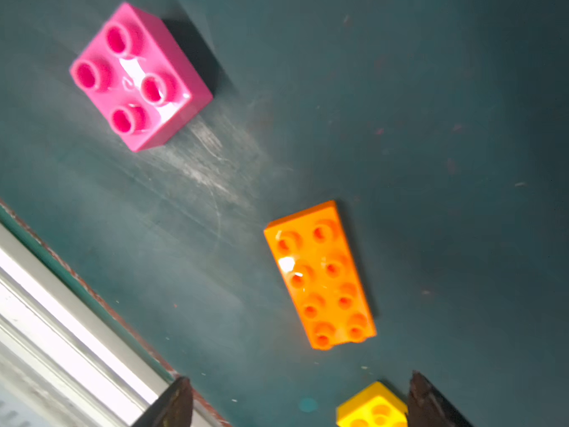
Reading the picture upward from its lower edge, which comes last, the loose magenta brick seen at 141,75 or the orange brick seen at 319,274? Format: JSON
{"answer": "the loose magenta brick"}
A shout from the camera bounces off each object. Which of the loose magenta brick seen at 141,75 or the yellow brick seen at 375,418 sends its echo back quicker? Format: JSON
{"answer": "the loose magenta brick"}
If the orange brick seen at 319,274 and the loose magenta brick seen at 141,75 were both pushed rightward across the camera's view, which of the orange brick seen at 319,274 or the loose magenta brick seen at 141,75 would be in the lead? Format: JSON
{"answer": "the orange brick"}
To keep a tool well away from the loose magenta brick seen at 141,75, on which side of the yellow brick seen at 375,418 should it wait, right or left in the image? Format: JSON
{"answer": "right"}
